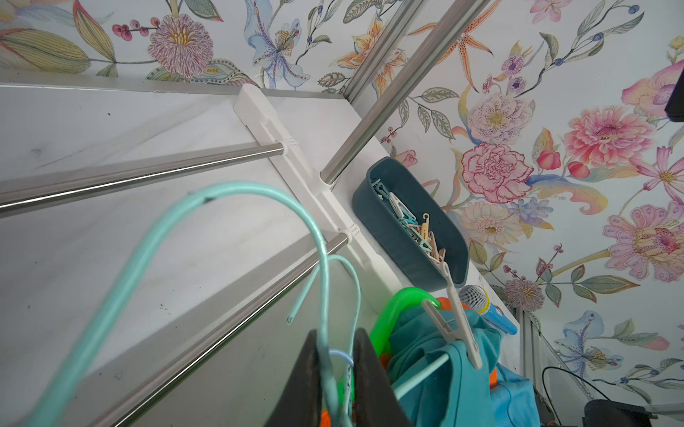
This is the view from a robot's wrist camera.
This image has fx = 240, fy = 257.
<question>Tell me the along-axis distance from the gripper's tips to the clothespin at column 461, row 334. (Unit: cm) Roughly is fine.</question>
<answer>Roughly 7 centimetres ahead of the tips.</answer>
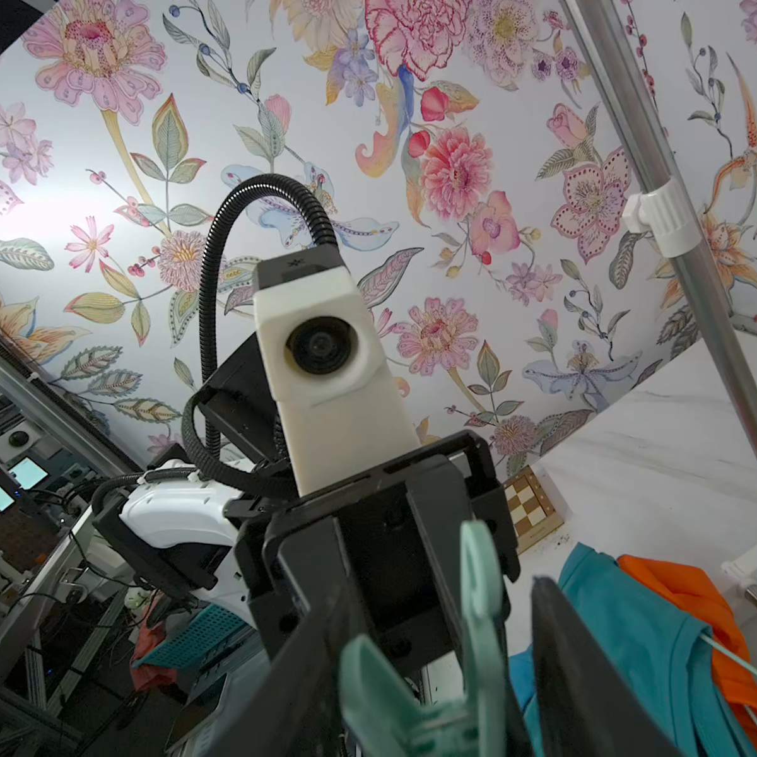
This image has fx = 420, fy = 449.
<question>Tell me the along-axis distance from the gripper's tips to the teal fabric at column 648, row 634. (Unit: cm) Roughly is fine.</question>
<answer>Roughly 17 centimetres ahead of the tips.</answer>
